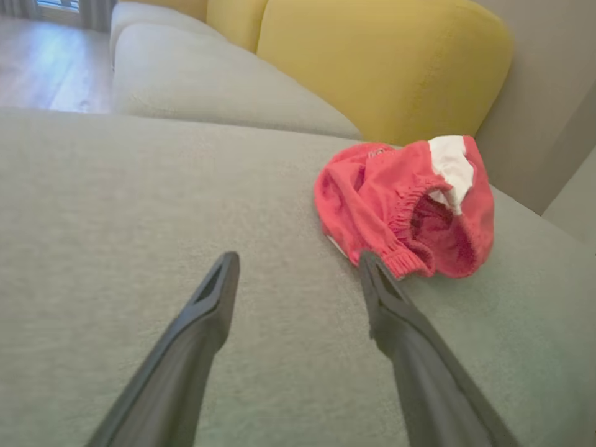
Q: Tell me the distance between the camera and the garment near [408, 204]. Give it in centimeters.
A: The depth is 21.1 centimetres.
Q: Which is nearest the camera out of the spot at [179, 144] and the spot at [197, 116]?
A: The spot at [179, 144], it seems.
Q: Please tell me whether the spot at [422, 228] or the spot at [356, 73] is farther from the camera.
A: The spot at [356, 73] is further away.
